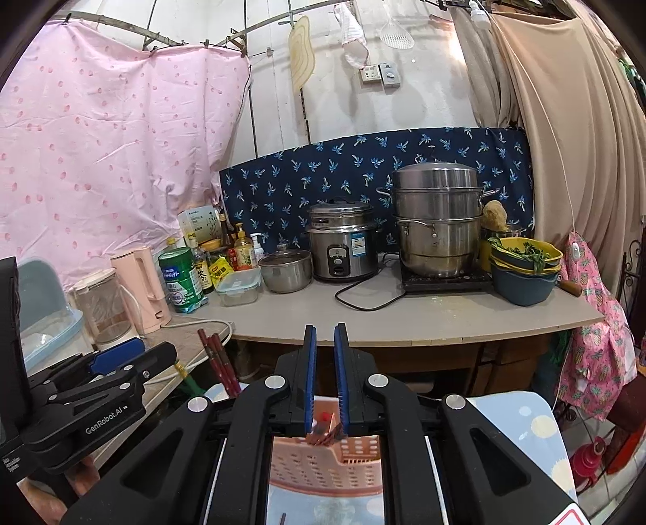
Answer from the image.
**Question:** Tell me the distance from the camera to pixel (113, 272). [centimetres]
**Answer:** 45.9 cm

**Question:** what's the gap in depth from pixel (141, 141) to pixel (332, 145)
[centimetres]
**Answer:** 29.6 cm

**Question:** What's the distance from my viewpoint to pixel (477, 267) (centimetres)?
**Answer:** 70.1 cm

